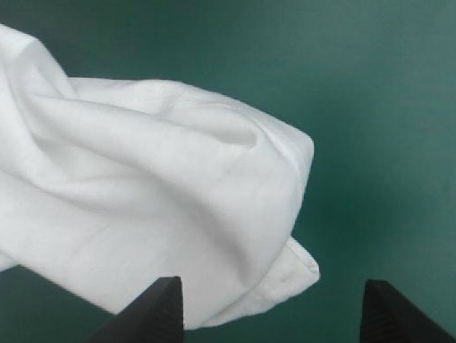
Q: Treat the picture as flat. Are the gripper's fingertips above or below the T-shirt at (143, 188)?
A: Below.
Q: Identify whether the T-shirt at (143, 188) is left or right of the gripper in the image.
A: Left.
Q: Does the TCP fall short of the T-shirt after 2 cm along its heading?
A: Yes.
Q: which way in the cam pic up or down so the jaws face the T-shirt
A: Up.
